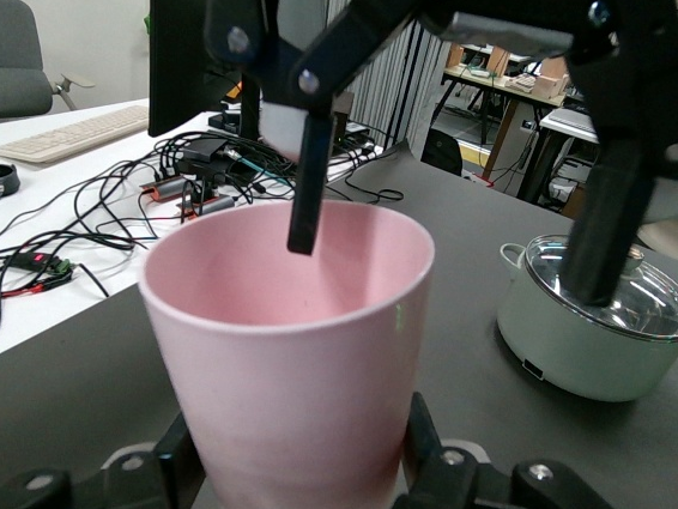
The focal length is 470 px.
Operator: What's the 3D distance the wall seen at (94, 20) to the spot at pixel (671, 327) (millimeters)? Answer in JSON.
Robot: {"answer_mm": 2489}
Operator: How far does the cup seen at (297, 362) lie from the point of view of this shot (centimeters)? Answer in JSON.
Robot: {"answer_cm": 8.8}
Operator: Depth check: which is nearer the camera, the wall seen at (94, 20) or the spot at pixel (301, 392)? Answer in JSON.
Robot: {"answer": "spot at pixel (301, 392)"}
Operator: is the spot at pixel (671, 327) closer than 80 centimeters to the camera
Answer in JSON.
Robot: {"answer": true}
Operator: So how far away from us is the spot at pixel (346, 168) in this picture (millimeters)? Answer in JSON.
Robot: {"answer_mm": 1173}
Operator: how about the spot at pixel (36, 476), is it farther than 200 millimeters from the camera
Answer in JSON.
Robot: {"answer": false}
